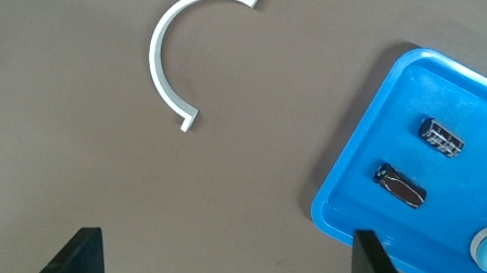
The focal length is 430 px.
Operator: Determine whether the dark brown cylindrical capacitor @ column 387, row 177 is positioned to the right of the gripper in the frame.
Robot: yes
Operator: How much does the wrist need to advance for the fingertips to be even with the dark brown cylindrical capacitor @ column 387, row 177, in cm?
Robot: 35.3
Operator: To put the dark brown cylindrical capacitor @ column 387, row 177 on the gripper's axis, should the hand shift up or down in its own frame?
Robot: down
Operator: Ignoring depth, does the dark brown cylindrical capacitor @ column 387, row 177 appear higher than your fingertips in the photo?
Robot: yes
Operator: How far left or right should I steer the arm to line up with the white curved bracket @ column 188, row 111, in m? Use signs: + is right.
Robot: -0.072
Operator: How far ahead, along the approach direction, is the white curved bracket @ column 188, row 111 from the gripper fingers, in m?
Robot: 0.371
